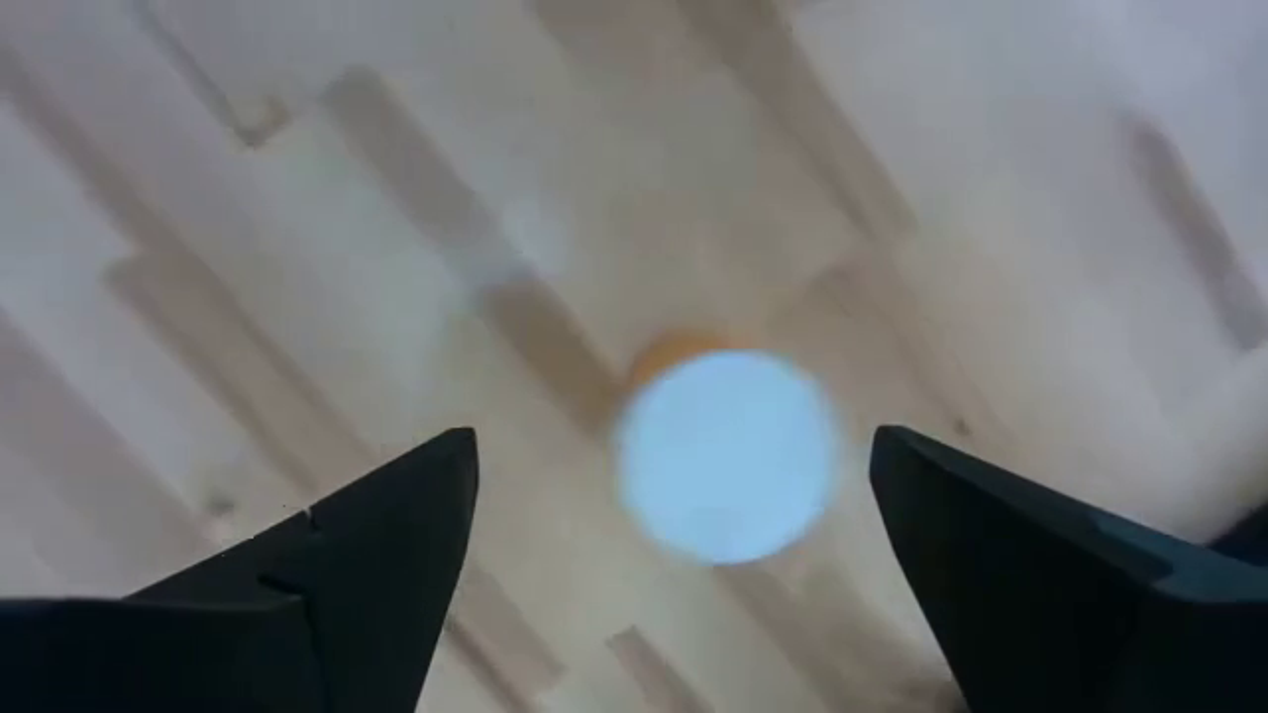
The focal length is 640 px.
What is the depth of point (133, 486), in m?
0.196
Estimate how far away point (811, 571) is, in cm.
20.5
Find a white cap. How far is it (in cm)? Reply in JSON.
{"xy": [728, 454], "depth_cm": 13.4}
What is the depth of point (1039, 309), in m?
0.195
